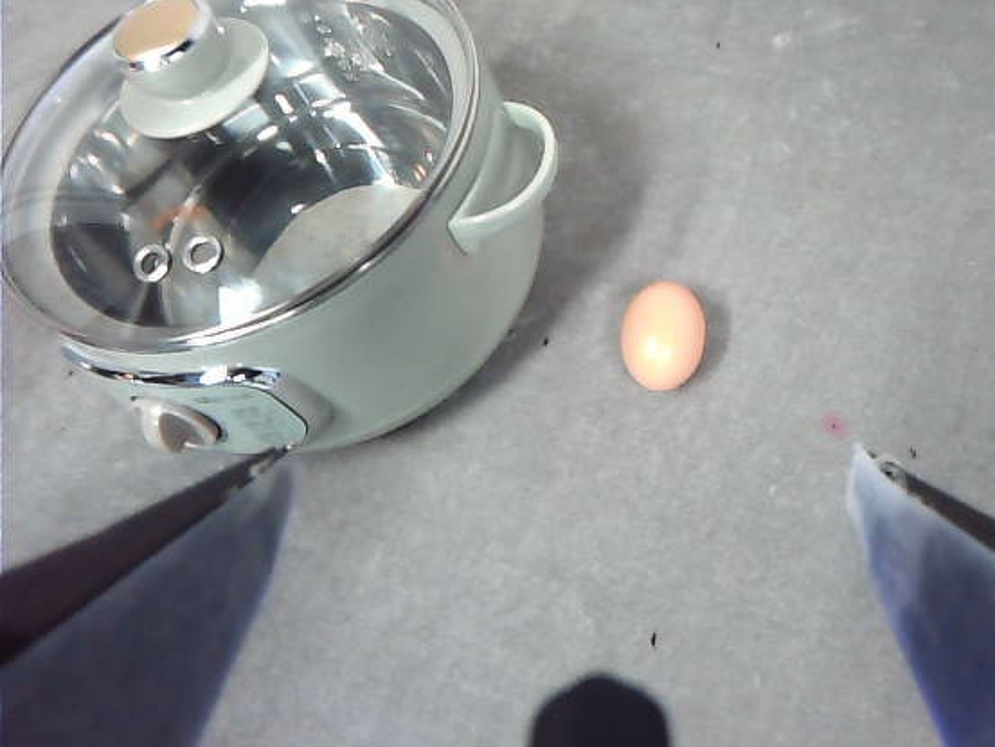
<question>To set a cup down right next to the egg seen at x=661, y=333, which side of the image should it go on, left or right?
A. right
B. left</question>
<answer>A</answer>
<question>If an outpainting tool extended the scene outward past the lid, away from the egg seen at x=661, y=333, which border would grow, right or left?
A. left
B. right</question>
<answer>A</answer>
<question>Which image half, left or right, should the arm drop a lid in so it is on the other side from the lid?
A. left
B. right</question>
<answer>B</answer>
